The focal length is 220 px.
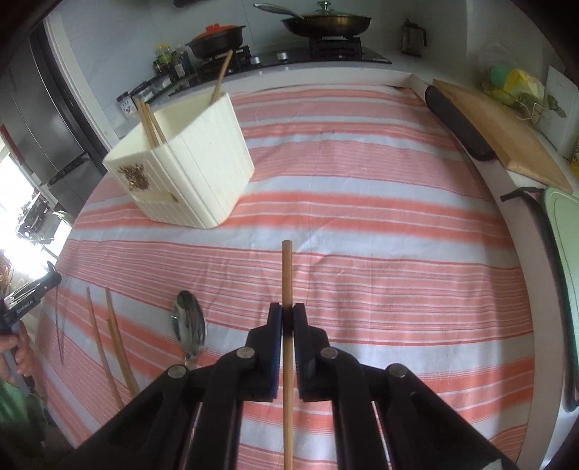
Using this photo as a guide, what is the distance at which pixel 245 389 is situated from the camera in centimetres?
6.6

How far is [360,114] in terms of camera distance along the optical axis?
1.134 feet

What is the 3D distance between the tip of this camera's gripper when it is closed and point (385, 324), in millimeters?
97

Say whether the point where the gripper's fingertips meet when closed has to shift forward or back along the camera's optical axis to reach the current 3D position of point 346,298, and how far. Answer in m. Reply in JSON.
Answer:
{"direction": "forward", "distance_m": 0.060}

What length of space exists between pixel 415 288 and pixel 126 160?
1.056 feet

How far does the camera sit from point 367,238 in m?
0.214

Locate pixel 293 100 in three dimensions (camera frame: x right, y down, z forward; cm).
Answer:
(1.8, -33.9, 42.2)

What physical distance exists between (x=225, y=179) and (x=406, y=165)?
237 mm

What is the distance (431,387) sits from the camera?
130mm

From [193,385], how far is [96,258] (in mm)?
375

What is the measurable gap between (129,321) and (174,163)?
193mm

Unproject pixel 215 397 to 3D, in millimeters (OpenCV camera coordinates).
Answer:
(-21, 45, 54)

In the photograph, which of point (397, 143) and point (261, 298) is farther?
point (397, 143)

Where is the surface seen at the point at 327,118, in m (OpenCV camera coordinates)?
(0.076, -0.239, 0.350)

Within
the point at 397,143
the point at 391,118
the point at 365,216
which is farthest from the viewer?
the point at 391,118

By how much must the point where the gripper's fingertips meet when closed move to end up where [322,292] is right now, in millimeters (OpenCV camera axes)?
(32, 2, 67)

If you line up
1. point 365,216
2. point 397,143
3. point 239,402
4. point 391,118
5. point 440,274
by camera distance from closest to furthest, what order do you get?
point 239,402, point 440,274, point 365,216, point 397,143, point 391,118

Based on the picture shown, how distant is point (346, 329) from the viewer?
6.89 inches

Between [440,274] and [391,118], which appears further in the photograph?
[391,118]

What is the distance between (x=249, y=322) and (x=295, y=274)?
0.063 meters

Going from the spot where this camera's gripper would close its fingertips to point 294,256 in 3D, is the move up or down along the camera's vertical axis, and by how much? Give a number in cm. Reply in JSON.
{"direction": "up", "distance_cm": 3.0}

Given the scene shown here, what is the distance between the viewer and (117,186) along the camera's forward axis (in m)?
0.389

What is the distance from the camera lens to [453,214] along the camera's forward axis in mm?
208

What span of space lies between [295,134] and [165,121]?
0.209m

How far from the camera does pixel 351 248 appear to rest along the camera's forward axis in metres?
0.212

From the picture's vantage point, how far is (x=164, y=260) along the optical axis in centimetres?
24.9

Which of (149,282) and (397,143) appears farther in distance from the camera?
(397,143)
